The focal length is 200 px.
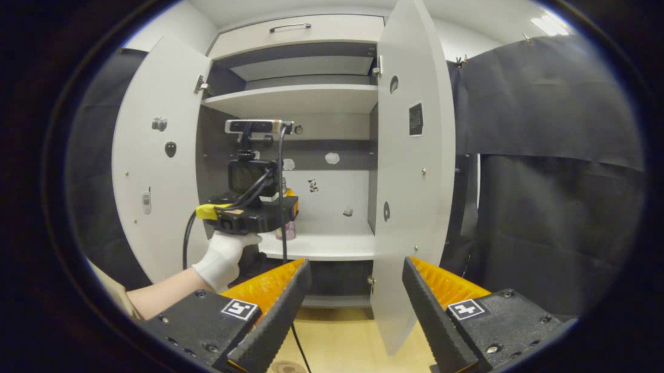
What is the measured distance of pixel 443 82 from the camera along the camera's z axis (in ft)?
0.449

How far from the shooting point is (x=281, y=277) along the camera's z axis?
0.384ft

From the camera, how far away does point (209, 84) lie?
39.4 cm

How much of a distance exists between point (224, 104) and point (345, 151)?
44.2 cm

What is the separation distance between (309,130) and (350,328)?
0.777 m

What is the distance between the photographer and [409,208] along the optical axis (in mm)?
233

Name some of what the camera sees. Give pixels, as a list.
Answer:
- round coaster (289, 370)
- wooden tabletop (353, 338)
- black cable (283, 235)

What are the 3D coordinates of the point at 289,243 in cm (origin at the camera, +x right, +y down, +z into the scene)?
(-12.1, 18.0, 51.3)

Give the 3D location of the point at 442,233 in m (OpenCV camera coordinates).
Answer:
(0.107, 0.053, 0.162)

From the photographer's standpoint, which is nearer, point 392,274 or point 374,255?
point 392,274

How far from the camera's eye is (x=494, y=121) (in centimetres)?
66.8

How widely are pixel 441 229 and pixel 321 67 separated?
2.147 feet

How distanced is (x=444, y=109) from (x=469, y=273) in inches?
50.83

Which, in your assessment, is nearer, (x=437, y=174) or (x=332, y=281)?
(x=437, y=174)

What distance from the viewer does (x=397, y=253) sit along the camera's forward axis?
273 mm

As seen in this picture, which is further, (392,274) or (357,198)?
(357,198)

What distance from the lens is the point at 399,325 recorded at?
0.766ft

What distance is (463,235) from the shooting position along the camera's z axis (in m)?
0.945
